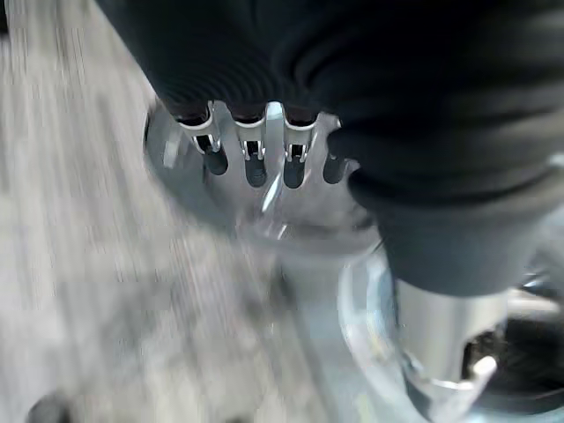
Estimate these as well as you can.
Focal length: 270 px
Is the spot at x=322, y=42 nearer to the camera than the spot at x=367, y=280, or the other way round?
the spot at x=322, y=42
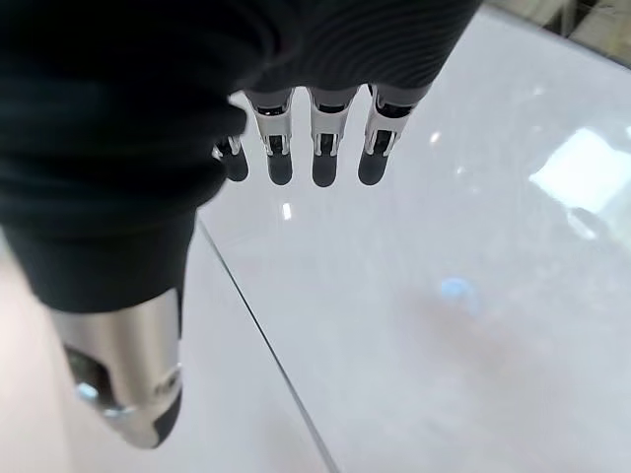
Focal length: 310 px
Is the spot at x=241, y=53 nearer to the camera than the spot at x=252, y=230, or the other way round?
the spot at x=241, y=53
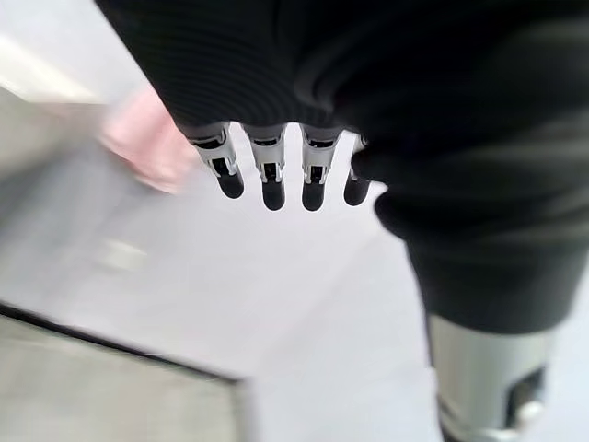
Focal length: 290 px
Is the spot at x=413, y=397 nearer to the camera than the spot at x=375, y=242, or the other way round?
the spot at x=413, y=397
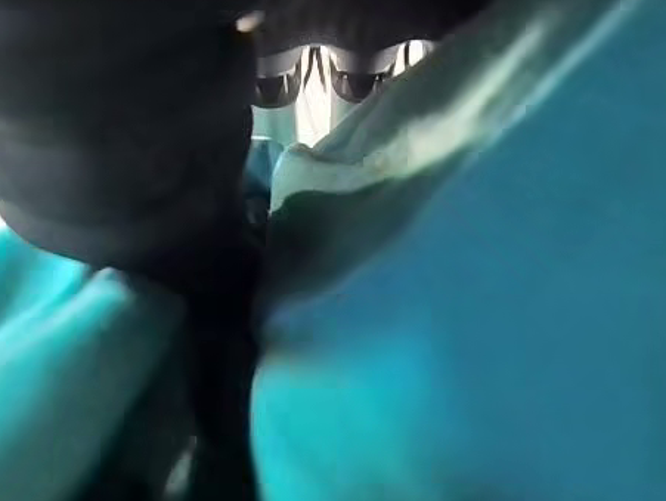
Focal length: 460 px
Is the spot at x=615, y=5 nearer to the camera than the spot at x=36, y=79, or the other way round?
the spot at x=36, y=79
